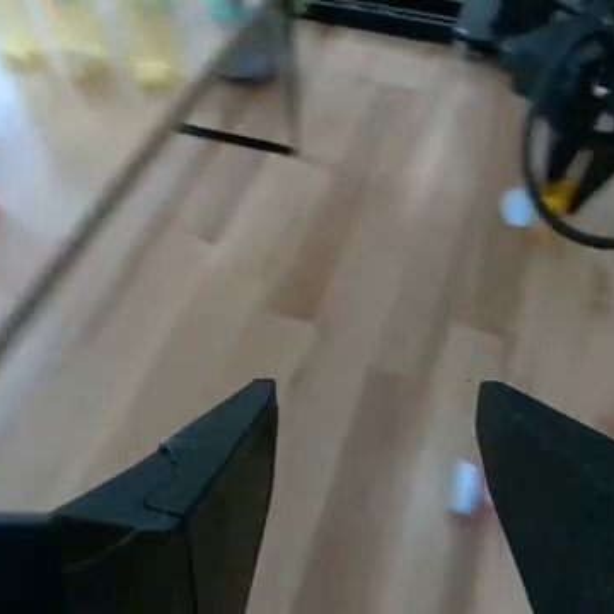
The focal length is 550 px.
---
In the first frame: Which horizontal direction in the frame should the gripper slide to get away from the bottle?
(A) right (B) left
(A)
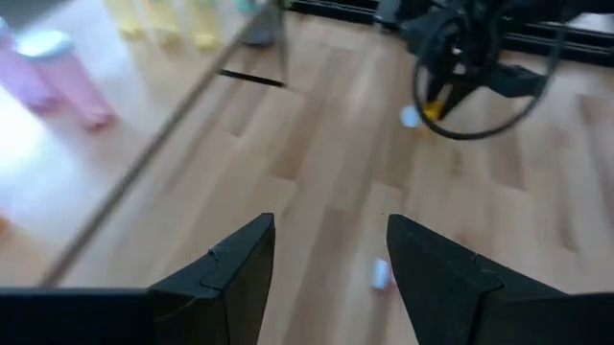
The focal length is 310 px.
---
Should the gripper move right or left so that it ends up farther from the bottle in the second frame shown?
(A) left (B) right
(B)
